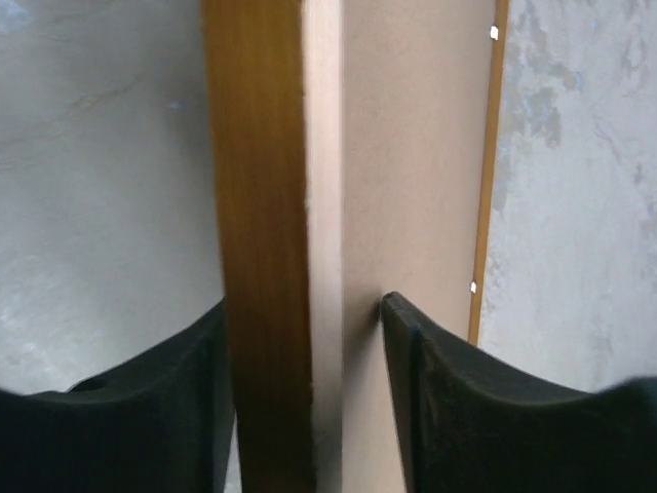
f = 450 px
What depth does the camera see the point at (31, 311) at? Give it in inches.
Roughly 9.9 in
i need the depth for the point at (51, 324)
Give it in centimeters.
Roughly 25.8 cm
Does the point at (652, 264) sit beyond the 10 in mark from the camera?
Yes
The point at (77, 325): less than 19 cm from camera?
No
